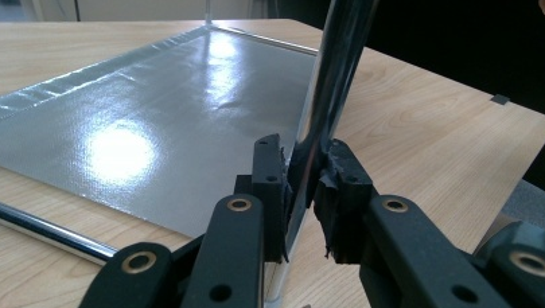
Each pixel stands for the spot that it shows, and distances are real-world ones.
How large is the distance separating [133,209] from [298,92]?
257mm

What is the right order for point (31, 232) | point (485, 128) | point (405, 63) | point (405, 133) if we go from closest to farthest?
point (31, 232) → point (405, 133) → point (485, 128) → point (405, 63)

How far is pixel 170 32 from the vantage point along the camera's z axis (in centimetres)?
50.7

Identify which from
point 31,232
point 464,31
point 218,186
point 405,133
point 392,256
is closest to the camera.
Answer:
point 392,256

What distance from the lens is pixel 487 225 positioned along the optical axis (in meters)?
0.23

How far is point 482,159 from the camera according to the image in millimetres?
311

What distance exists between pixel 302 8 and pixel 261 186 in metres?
1.52

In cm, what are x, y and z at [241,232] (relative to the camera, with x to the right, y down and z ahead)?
(-0.7, 1.7, 6.4)

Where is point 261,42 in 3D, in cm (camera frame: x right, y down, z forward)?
(-2.0, -20.7, 54.2)

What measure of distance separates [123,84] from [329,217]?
313 millimetres

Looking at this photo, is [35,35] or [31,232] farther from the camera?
[35,35]

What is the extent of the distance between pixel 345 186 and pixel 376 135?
25.9cm

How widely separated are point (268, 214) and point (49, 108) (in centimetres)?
27.7

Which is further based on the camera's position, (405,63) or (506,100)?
(405,63)

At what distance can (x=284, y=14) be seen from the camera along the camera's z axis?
1485 millimetres

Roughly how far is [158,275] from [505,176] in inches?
13.60

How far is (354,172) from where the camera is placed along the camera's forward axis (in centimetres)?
8.2

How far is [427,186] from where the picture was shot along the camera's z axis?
0.842 feet

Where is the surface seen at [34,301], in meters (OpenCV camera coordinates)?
(-0.110, 0.069, 0.132)

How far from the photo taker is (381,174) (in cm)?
26.1

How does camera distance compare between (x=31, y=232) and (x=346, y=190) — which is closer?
(x=346, y=190)

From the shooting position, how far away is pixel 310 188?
3.67 inches

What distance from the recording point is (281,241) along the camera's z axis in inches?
3.24
